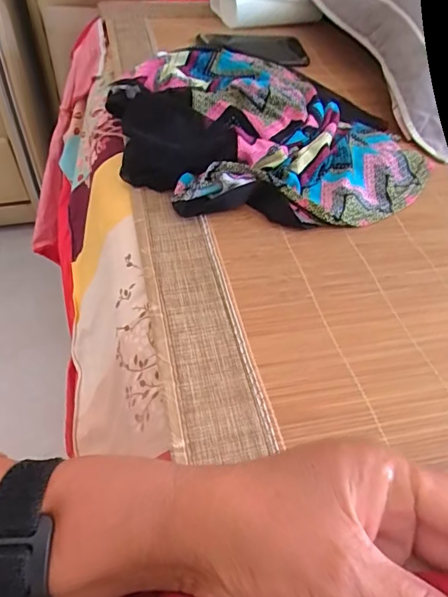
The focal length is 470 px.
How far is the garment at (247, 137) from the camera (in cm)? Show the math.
Edge pixels: (120, 127), (426, 160)
Physical span ≈ 28.7 cm
Span in the image = sqrt((426 - 120)^2 + (160 - 127)^2) = 308 px
Depth = focal length * physical span / span in the image = 470 * 28.7 / 308 = 43.8 cm
